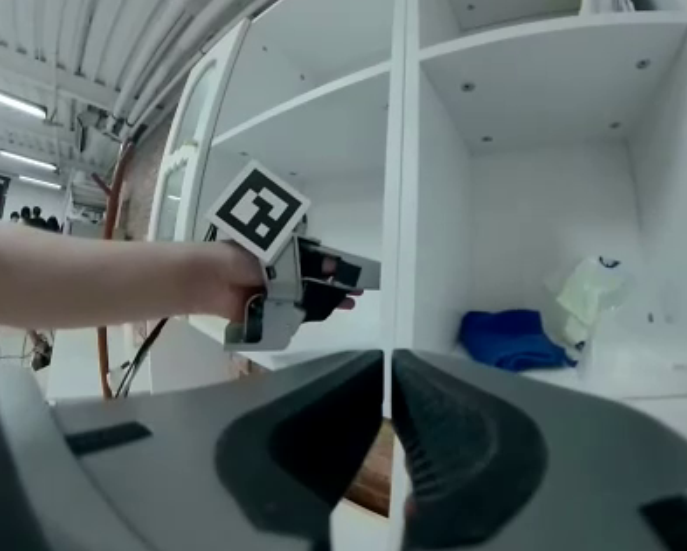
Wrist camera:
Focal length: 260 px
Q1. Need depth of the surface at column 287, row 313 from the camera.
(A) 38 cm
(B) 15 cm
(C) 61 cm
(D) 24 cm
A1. (D)

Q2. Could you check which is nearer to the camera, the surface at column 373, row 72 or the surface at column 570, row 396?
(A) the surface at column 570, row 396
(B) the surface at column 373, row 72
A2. (A)

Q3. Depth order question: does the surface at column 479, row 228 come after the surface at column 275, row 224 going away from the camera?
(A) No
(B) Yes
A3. (B)

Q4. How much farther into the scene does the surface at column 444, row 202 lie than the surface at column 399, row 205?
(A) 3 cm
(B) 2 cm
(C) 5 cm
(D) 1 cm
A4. (C)

